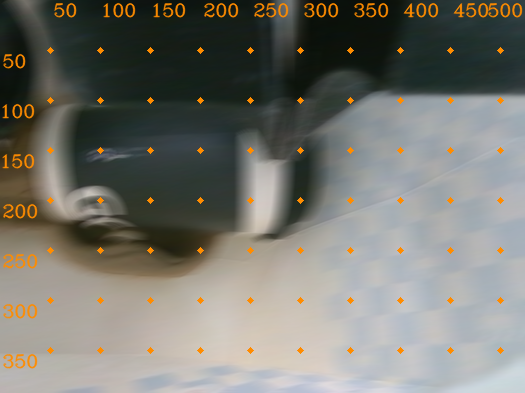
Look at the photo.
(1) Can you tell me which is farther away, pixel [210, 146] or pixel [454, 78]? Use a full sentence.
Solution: Of pixel [210, 146] and pixel [454, 78], the more distant from the viewpoint is pixel [210, 146].
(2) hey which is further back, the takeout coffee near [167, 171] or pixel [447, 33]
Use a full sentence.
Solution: Measured from the camera, the farther of the takeout coffee near [167, 171] and pixel [447, 33] is the takeout coffee near [167, 171].
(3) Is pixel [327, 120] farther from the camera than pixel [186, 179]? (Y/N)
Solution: N
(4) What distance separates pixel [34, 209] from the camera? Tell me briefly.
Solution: Pixel [34, 209] is at a depth of 18.2 cm.
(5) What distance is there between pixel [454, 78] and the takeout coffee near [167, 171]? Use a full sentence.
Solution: The straight-line distance between pixel [454, 78] and the takeout coffee near [167, 171] is 14.6 cm.
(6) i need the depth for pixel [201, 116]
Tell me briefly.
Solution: The distance between the lens and pixel [201, 116] is 16.6 cm.
